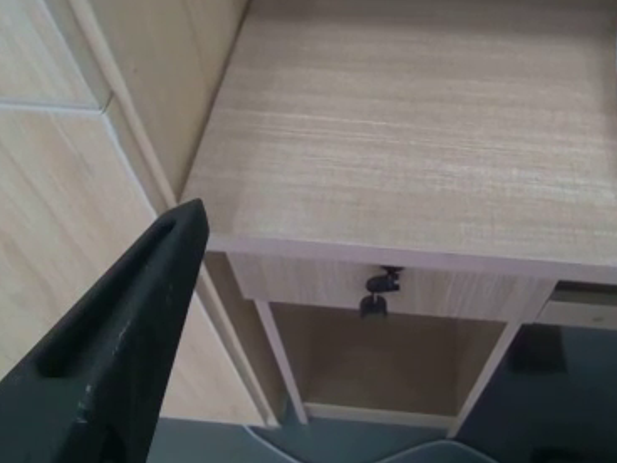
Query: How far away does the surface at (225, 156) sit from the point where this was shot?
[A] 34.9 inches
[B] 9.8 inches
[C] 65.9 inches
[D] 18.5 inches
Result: [D] 18.5 inches
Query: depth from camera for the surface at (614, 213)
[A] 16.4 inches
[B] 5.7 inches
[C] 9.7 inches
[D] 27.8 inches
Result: [A] 16.4 inches
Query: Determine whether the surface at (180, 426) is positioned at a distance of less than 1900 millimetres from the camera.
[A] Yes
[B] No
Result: [A] Yes
